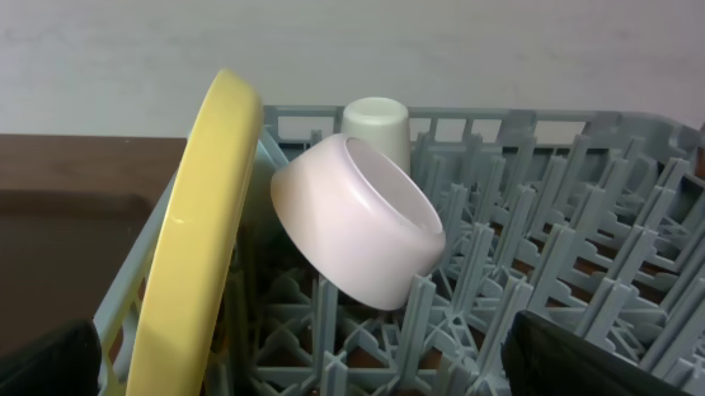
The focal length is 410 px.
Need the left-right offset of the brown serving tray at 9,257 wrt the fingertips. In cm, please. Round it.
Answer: left: 26 cm
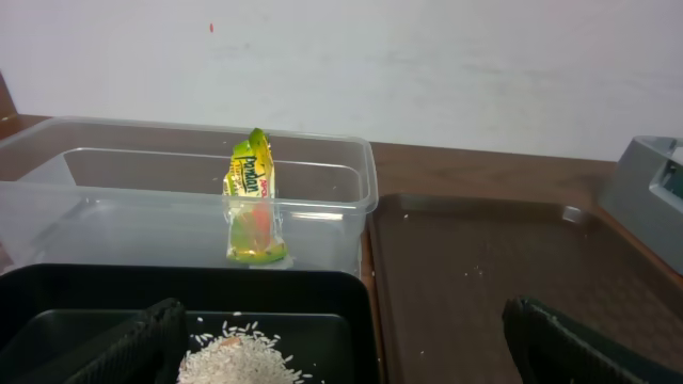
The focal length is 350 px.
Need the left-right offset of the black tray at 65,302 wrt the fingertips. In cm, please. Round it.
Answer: left: 22 cm
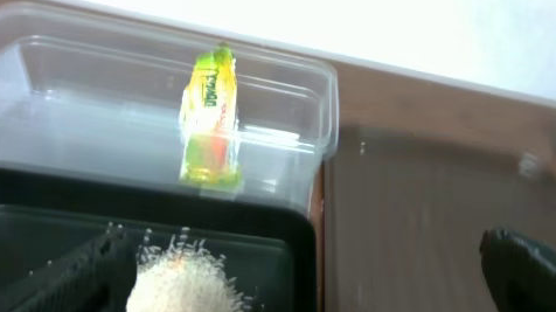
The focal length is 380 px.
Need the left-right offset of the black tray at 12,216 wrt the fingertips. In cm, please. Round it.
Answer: left: 23 cm
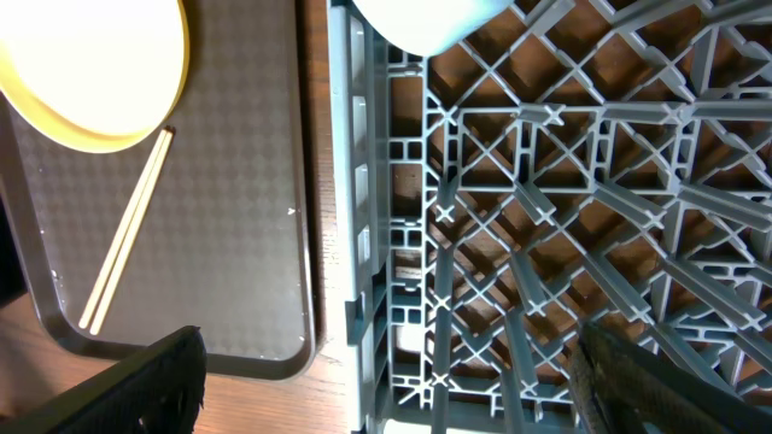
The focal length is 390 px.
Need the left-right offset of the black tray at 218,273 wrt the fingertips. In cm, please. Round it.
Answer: left: 15 cm
